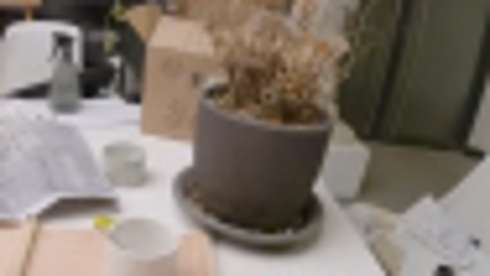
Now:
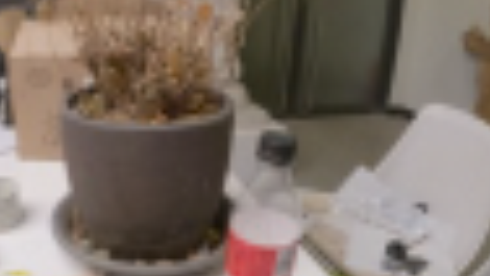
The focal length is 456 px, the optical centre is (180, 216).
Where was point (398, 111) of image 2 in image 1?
[474, 153]
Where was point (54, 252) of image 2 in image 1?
[173, 209]
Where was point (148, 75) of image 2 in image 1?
[273, 86]
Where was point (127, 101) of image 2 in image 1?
[252, 103]
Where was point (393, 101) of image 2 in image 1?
[472, 142]
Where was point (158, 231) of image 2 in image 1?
[260, 208]
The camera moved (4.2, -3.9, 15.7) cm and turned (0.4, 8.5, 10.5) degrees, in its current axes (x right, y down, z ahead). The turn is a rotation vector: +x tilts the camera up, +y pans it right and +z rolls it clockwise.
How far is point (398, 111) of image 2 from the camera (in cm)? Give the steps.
In image 1: (474, 153)
Lens distortion: too large to triangulate
Depth by eye ≈ 382.2 cm
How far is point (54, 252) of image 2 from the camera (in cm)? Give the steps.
In image 1: (173, 209)
Lens distortion: small
Corrected for the turn = (173, 209) rotated by (-0.4, -8.5, -10.5) degrees = (104, 220)
Shift in x = 104 - 54 = 50 px
Pixels from centre = 104 - 180 = -76 px
Depth = (focal length × move right - pixels from centre × move ahead) / shift = (456 × 4.2 - (-76) × 15.7) / 50 = (1915.2 - (-1193.2)) / 50 = 3108.4 / 50 = 62.2 cm
